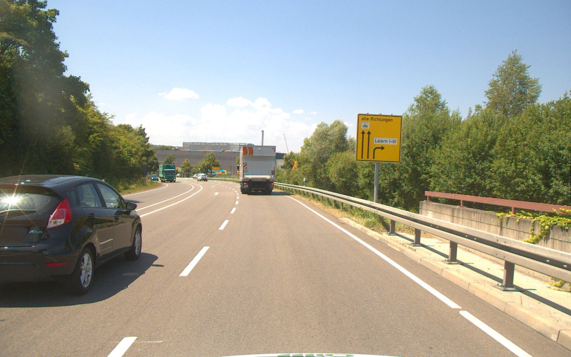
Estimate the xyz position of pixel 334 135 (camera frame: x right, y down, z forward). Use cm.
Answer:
(641, -552, 6944)

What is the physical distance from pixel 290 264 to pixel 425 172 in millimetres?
26834

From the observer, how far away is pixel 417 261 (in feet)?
28.4

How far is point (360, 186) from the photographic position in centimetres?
4767

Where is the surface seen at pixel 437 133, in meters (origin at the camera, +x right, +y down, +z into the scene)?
(10.20, -2.76, 33.17)

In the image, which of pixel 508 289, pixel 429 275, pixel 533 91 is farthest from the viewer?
pixel 533 91

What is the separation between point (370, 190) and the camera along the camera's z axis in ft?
155

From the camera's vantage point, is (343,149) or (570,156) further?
(343,149)

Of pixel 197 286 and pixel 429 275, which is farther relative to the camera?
pixel 429 275

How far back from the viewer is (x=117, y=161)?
5536 centimetres

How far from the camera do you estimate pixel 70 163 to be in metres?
35.0

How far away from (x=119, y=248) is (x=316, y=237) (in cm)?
556

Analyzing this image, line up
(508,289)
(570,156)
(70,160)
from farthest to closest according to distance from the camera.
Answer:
(70,160) → (570,156) → (508,289)

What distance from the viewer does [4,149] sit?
26.7m

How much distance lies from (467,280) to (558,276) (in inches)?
55.1

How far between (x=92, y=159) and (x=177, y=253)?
35227 mm

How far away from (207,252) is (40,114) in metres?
21.0

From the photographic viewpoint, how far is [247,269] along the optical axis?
7.84 meters

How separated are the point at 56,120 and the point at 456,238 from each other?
80.3ft

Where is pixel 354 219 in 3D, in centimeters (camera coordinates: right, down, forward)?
(204, 133, 1531)

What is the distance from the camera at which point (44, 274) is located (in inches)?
196

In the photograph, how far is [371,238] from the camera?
11.8 m

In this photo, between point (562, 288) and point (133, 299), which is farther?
point (562, 288)
